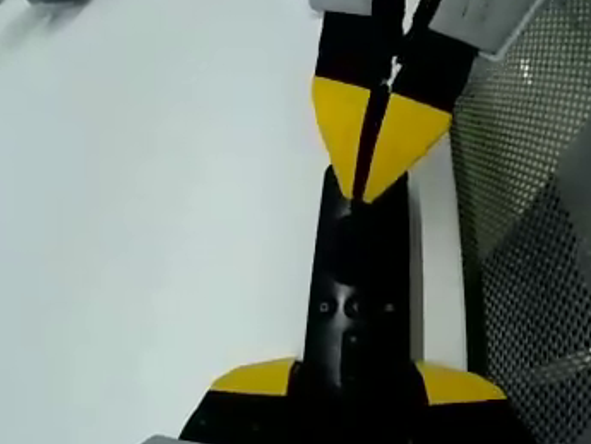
**Is the white table located at (x=84, y=186) located more distant from the camera compared to the black remote control located at (x=357, y=294)? Return a boolean.**
True

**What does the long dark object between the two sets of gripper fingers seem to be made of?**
Black plastic

**I'd like to know the distance between the white table located at (x=84, y=186) and the black remote control located at (x=357, y=294).**
177 mm.

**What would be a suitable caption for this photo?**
Two yellow-tipped grippers meet at a long black object on a white table.

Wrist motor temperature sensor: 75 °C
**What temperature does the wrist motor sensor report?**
The wrist motor sensor reports 75 °C.

**Please report the distance between the lens and point (x=218, y=43).**
251 mm.

**What's the distance from my viewpoint to point (x=69, y=211)?**
192 mm.

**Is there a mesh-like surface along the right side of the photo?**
Yes, a mesh-like surface runs along the right side.

